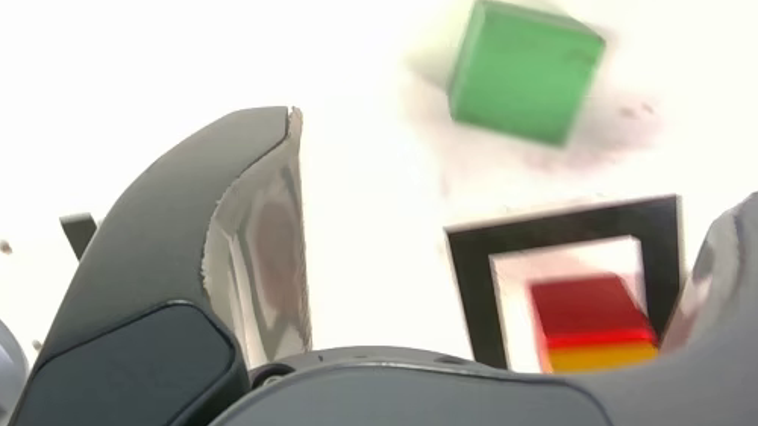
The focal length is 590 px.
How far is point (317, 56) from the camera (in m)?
0.25
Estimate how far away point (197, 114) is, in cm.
27.1
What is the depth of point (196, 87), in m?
0.27
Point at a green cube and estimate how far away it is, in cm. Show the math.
Pixel: (528, 62)
Edges: (510, 132), (540, 13)
Apparent size = √((540 - 510)² + (132 - 13)²) = 123 px
Real size ≈ 4.2 cm
Distance from the camera = focal length × real size / apparent size = 590 × 4.2 / 123 = 20.1 cm
